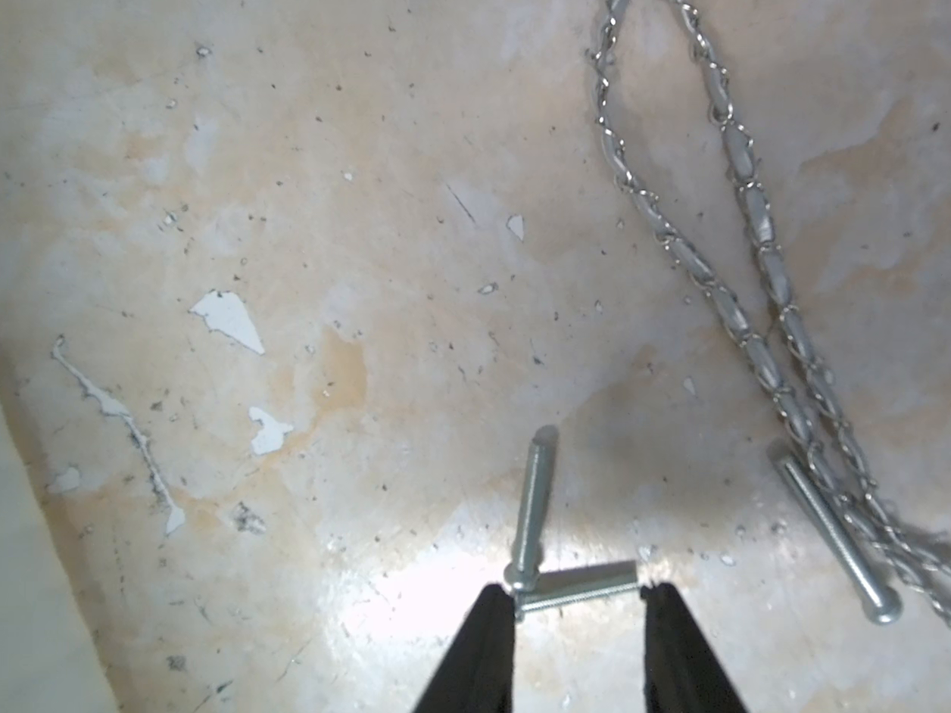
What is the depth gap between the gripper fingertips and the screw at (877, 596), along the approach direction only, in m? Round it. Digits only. 0.02
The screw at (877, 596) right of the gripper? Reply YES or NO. YES
